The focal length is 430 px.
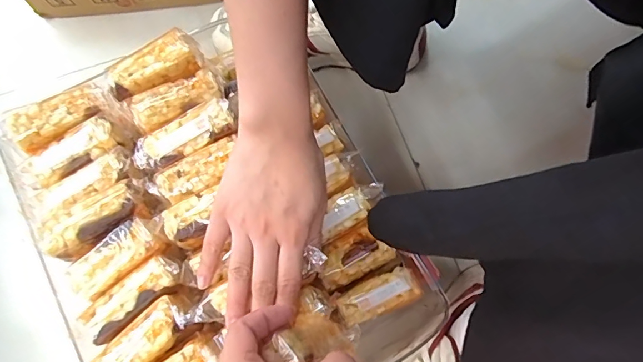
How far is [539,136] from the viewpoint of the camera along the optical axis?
0.52 metres

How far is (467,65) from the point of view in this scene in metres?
0.55

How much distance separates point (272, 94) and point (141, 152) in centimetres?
13.9

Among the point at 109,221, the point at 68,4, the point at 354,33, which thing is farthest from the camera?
the point at 68,4

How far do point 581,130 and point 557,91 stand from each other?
0.189 feet

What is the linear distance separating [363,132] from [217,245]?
258 mm

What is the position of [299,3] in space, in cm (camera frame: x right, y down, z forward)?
(-1.4, -11.4, 27.9)

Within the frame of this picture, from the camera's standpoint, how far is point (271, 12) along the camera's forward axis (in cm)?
27.4

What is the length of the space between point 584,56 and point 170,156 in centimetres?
50.5

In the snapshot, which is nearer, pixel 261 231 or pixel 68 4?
pixel 261 231

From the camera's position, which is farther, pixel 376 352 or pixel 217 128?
pixel 376 352

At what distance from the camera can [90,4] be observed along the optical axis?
54.9cm

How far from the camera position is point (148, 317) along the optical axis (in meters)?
0.33

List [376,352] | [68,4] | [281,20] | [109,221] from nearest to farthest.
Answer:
1. [281,20]
2. [109,221]
3. [376,352]
4. [68,4]

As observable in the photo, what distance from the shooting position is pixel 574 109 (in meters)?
0.52

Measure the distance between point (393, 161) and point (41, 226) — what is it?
1.181 ft

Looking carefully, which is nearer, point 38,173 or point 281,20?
point 281,20

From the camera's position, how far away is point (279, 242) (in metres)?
0.32

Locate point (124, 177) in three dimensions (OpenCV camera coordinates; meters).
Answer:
(-0.165, -0.003, 0.363)

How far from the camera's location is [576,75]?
0.54 m

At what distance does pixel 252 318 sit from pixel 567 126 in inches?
17.59

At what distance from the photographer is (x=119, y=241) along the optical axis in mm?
345

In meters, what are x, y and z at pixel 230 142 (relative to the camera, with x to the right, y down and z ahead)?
(-0.077, -0.033, 0.368)
